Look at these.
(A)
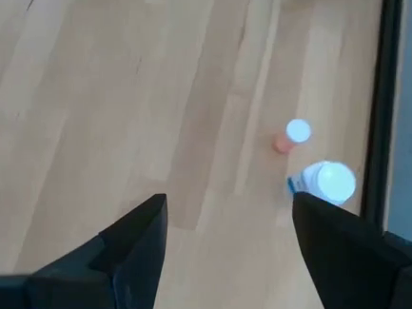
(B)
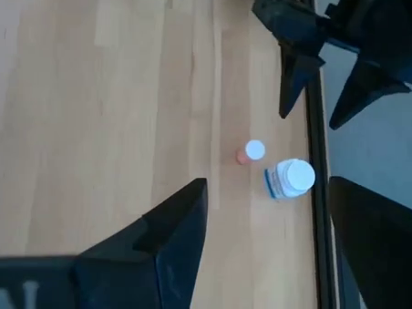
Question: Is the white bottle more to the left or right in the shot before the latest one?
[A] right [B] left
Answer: A

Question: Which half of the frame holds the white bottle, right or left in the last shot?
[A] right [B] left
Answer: A

